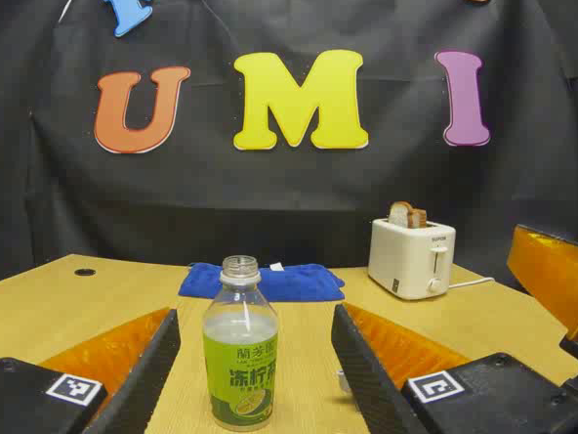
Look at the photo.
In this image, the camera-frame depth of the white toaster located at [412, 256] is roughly 53 centimetres.
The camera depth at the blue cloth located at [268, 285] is 60 centimetres.
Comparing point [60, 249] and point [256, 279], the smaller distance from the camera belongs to point [256, 279].
